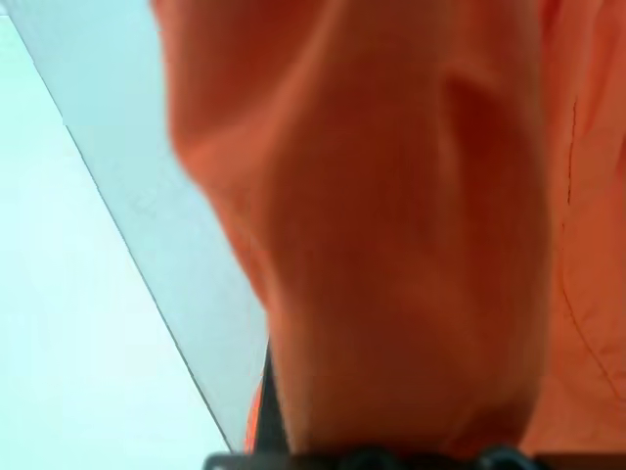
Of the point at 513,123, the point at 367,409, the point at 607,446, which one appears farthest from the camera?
the point at 607,446

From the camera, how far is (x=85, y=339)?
1.083 ft

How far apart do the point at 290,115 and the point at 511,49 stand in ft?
0.172

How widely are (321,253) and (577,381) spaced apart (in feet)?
0.441

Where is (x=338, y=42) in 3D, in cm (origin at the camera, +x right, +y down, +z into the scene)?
(0.5, -3.2, 6.5)

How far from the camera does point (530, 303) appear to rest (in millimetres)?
82

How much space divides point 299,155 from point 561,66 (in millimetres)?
114

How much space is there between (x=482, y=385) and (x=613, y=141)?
0.408 feet

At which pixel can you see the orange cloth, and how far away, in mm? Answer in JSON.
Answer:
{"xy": [391, 245], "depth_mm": 65}

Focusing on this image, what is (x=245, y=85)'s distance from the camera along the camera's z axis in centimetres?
7.7

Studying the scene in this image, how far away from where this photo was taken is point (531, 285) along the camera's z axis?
0.085m

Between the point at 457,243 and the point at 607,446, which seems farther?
the point at 607,446

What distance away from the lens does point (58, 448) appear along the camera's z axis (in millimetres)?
342

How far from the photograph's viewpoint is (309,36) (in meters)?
0.067

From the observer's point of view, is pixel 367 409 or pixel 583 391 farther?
pixel 583 391

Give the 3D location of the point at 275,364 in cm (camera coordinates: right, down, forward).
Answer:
(-0.7, 2.4, 7.1)

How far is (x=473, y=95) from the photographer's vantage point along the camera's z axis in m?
0.076

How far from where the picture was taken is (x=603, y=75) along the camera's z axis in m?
0.132
